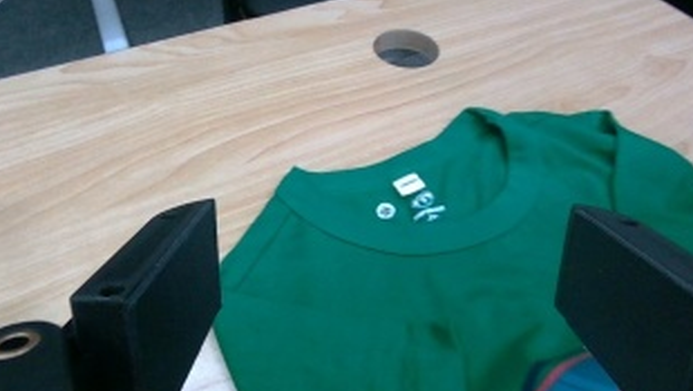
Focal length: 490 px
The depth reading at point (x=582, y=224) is 9.2cm.
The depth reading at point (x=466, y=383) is 20.7cm.
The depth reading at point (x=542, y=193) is 27.7cm.
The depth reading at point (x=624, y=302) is 8.0cm.
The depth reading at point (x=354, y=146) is 29.9cm.
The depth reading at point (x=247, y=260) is 24.0cm.
